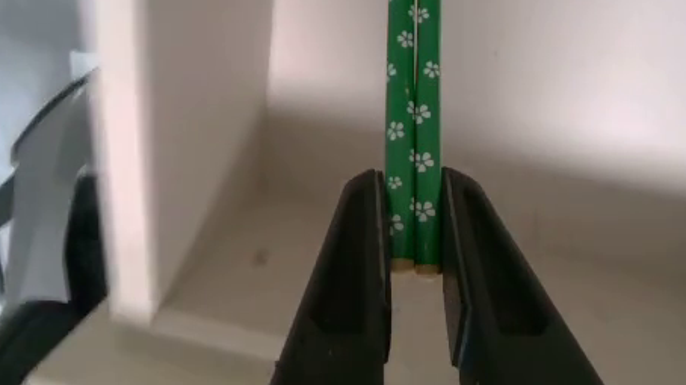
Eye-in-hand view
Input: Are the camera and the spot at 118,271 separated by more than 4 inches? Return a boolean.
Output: true
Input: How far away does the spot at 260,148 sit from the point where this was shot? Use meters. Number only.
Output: 0.31
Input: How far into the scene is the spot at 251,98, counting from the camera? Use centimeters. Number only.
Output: 28
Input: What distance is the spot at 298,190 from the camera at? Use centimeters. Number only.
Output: 32
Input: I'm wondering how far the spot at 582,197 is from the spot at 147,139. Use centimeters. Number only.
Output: 25
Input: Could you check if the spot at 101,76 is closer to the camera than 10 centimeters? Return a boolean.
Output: false
